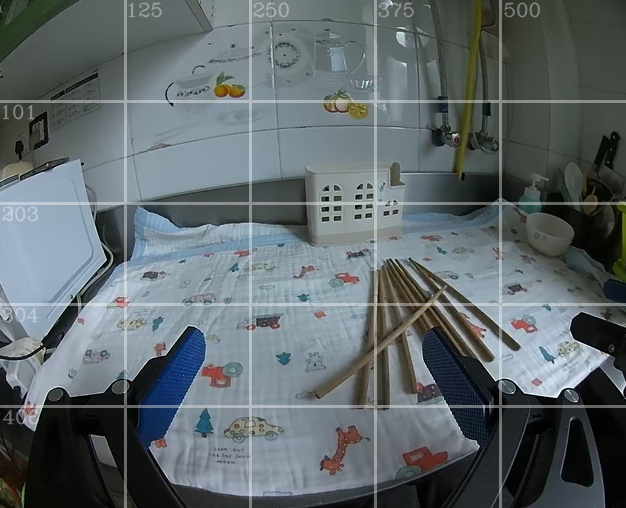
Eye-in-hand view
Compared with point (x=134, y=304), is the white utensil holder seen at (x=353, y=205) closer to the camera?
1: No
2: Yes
1
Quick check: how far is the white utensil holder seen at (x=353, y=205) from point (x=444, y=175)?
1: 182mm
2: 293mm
2
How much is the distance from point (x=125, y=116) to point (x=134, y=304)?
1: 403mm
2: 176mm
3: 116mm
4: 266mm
1
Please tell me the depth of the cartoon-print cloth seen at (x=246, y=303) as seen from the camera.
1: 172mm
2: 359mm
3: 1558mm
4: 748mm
2
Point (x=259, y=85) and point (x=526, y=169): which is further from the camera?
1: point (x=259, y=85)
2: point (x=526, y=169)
2
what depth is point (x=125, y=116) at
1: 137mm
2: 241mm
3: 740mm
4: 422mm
4
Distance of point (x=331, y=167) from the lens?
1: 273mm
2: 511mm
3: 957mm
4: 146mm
2
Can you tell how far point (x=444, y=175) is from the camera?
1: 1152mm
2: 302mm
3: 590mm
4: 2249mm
3
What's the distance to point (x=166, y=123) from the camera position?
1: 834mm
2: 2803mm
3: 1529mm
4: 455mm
4
